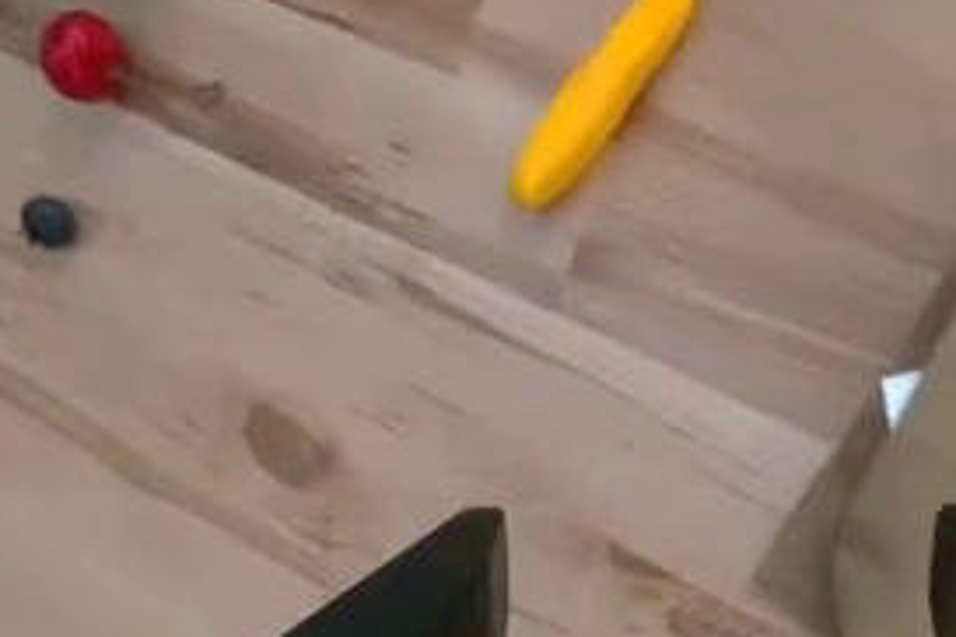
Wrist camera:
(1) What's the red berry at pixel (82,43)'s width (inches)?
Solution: Best guess: 0.9in.
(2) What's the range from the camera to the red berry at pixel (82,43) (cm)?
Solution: The camera is 31.6cm from the red berry at pixel (82,43).
